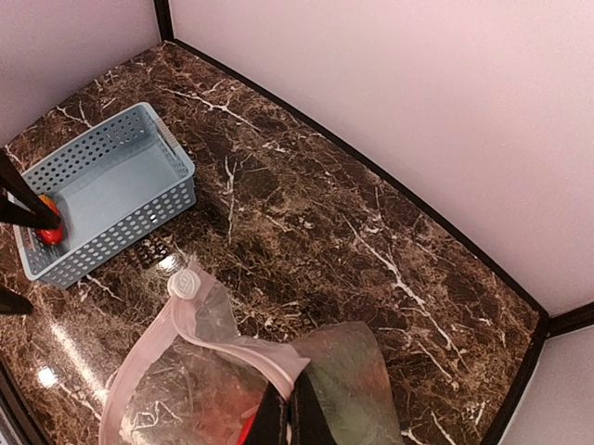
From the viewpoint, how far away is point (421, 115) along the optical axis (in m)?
0.448

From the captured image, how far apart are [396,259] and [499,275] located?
22.3 centimetres

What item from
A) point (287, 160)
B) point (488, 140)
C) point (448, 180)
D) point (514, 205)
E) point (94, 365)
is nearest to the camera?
point (94, 365)

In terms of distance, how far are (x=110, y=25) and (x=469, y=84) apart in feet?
2.660

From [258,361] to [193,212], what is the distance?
17.44 inches

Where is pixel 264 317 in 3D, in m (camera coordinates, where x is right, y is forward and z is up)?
(-0.034, 0.427, -0.131)

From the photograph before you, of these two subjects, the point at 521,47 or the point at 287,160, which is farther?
the point at 287,160

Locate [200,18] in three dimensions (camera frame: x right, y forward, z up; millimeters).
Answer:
(-210, 636, 493)

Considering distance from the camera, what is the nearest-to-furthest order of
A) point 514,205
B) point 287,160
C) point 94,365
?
point 94,365
point 514,205
point 287,160

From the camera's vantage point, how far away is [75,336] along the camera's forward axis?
0.380 metres

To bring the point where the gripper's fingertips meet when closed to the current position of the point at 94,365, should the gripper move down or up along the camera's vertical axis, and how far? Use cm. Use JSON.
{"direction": "down", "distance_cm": 15.2}

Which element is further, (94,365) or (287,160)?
(287,160)

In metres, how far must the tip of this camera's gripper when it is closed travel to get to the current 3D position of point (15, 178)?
0.227

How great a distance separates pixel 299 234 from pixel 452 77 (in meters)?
0.328

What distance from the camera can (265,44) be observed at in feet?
1.868

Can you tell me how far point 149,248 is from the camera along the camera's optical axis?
458 millimetres

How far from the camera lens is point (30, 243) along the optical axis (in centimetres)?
37.4

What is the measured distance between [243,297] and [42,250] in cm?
34.0

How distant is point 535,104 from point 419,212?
0.914 ft

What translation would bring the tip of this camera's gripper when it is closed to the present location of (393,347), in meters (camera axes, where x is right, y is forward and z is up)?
(0.151, 0.326, -0.127)

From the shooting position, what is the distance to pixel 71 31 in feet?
1.772

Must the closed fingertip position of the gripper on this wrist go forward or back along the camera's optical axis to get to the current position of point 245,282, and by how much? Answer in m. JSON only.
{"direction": "forward", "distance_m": 0.355}

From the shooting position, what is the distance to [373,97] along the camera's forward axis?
49.2 cm

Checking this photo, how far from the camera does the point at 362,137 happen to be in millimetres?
570

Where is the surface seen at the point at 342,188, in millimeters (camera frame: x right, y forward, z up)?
(94, 539, 59)

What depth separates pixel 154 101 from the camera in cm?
61.0

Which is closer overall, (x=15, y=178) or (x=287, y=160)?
(x=15, y=178)
